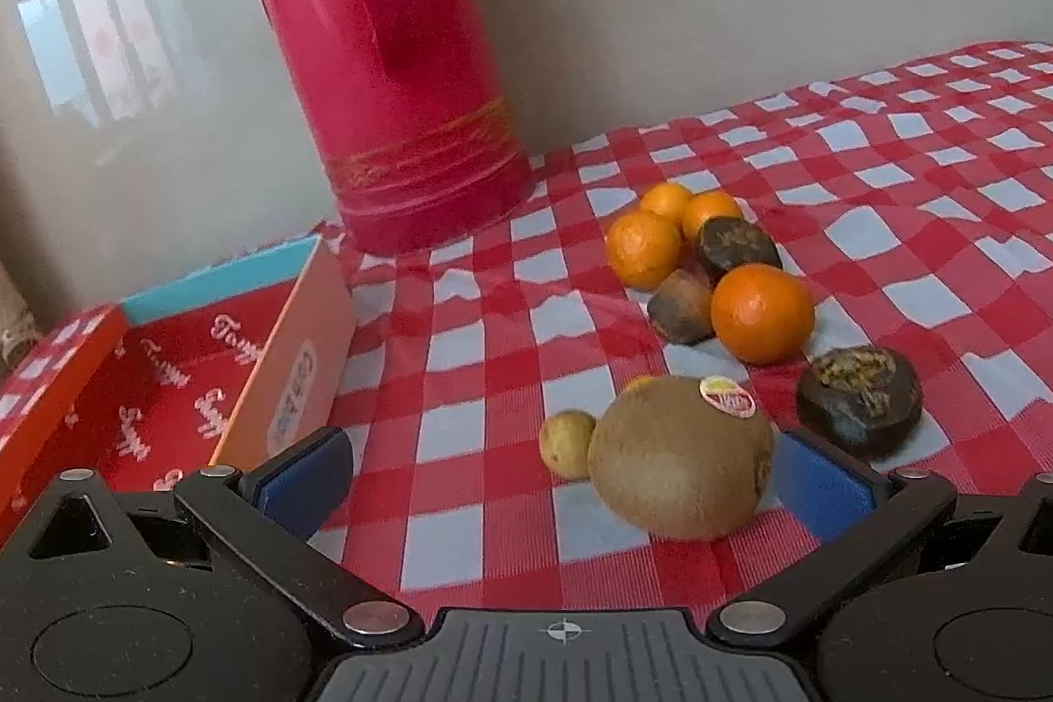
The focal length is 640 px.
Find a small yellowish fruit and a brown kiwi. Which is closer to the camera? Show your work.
Small yellowish fruit: at (568, 443), depth ≈ 20.7 cm
Brown kiwi: at (682, 462), depth ≈ 16.9 cm
Compare the depths: 16.9 < 20.7
Closer: brown kiwi
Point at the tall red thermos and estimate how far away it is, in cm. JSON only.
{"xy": [382, 29], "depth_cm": 34.6}
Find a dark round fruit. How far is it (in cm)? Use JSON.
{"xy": [859, 400], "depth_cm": 18.4}
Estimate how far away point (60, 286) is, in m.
0.567
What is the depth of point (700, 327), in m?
0.258
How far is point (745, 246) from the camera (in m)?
0.281
